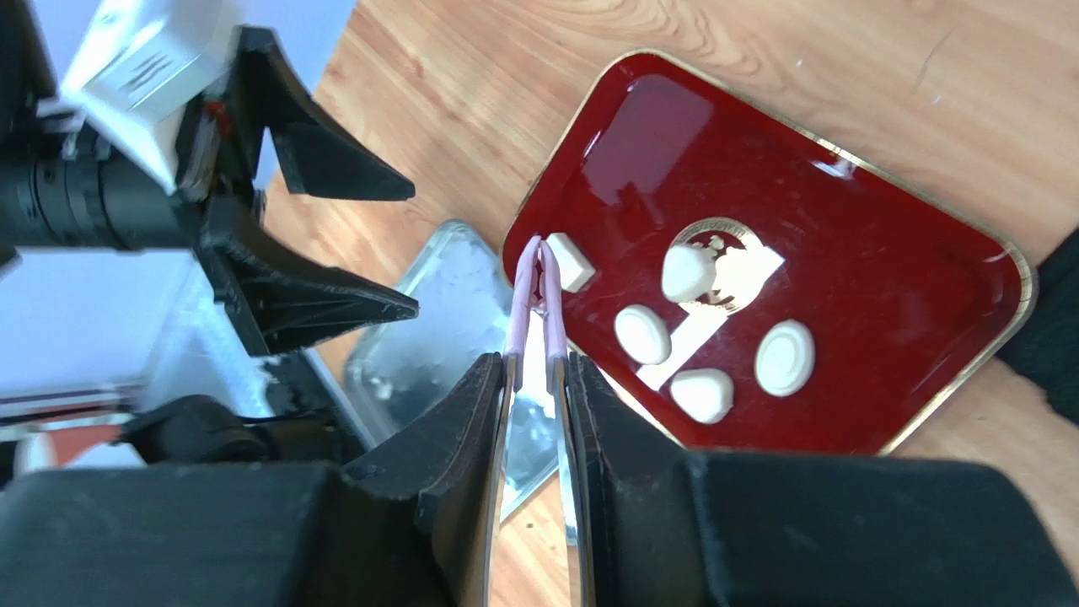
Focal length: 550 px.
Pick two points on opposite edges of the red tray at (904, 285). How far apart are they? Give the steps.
Actual span ~ 24.3 cm
Edges: (541, 175), (946, 396)
Span in pixels = sqrt((946 - 541)**2 + (396 - 175)**2) = 461 px
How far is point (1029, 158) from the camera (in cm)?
23.3
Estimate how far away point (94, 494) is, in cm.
3.4
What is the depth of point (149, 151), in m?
0.202
